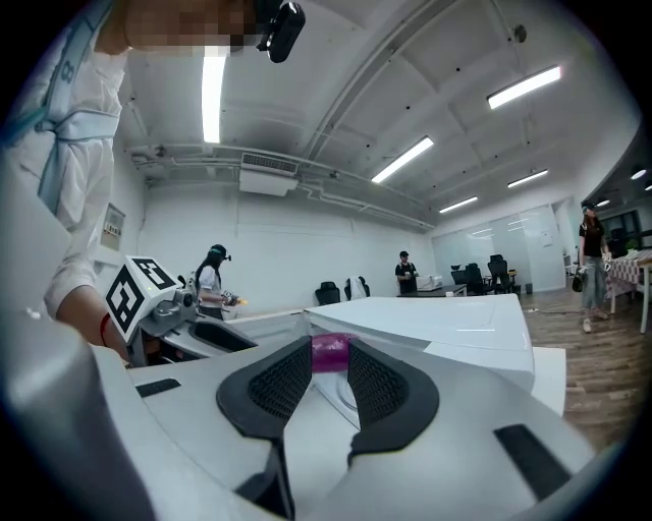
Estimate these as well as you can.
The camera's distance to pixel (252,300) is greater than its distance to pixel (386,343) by 2.3 meters.
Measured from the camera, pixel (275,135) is 2.0 meters away.
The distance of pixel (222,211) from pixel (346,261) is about 2.7 meters.
